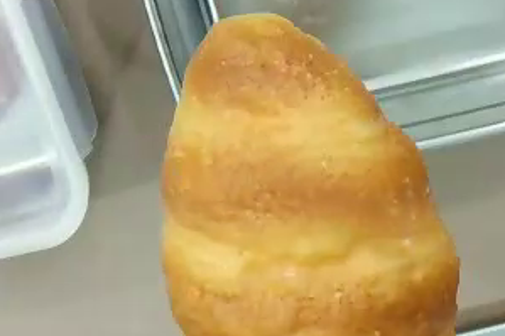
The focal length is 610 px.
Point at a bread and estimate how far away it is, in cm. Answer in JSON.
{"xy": [306, 287], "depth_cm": 9.0}
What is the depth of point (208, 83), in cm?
9.8
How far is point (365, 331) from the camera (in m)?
0.092
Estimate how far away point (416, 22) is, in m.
0.271
